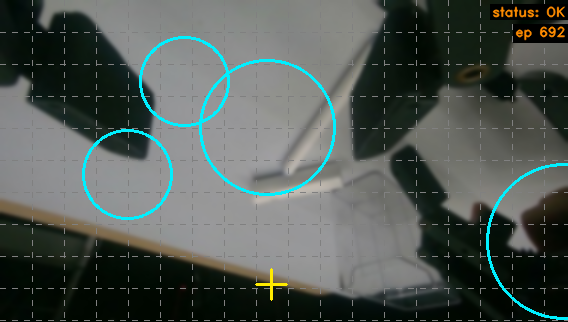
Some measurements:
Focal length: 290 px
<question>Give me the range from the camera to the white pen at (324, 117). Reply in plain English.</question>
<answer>The white pen at (324, 117) sits about 8.5 inches away.</answer>
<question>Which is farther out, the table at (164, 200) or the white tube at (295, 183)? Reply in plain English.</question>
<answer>The table, by depth.</answer>
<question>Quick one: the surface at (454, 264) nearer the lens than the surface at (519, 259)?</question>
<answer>No</answer>
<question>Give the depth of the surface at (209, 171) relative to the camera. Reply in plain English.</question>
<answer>The surface at (209, 171) sits about 11.3 inches away.</answer>
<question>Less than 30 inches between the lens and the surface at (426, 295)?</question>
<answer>Yes</answer>
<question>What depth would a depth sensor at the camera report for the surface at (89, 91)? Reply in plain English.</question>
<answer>I'd estimate 2.8 inches.</answer>
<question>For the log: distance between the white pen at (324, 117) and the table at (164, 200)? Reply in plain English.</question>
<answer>I'd say 8.7 inches.</answer>
